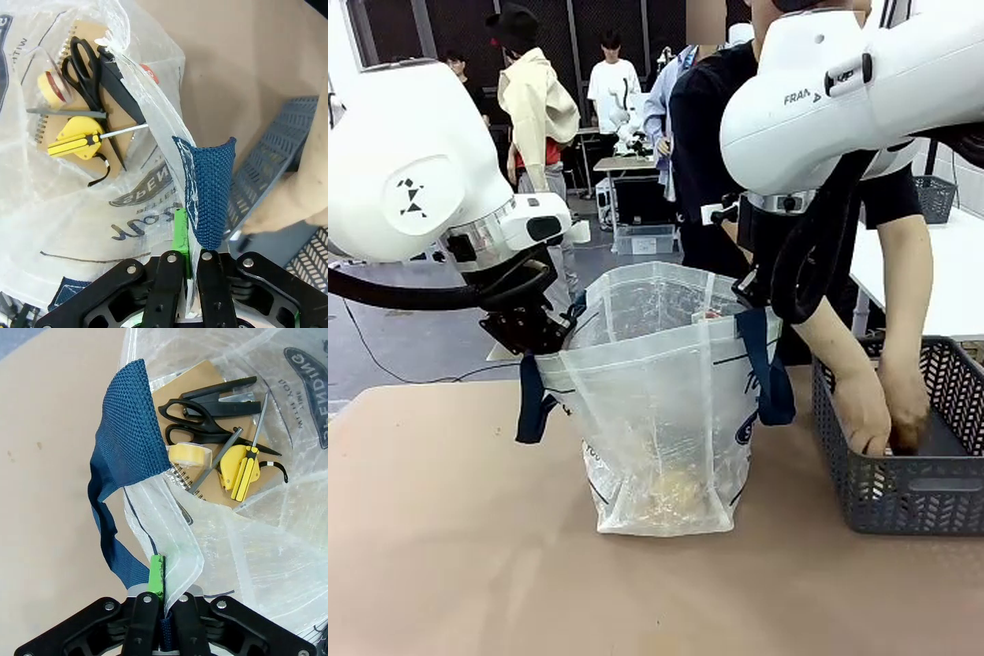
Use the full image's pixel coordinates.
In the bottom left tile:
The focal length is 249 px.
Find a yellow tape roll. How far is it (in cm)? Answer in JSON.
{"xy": [189, 454], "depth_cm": 35.5}
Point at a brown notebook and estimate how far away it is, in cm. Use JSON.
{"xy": [203, 382], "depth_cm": 34.3}
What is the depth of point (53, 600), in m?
0.373
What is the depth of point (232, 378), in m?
0.351
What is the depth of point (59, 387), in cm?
34.6
